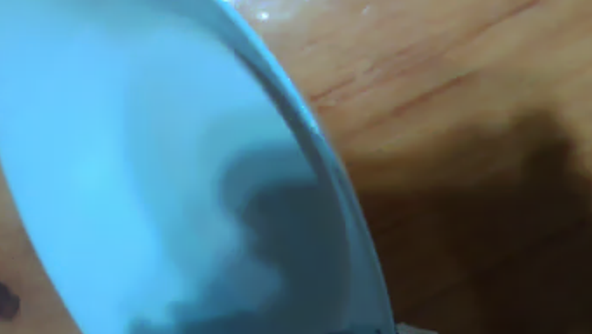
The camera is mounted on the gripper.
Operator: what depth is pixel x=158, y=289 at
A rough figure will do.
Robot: ~252mm.
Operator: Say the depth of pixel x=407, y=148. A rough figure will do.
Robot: ~331mm.
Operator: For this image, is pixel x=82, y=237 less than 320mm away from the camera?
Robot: Yes.
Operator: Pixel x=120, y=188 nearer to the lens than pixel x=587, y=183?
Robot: Yes.
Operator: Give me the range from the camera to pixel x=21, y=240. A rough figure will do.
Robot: ~334mm.
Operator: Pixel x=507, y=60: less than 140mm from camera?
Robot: No.
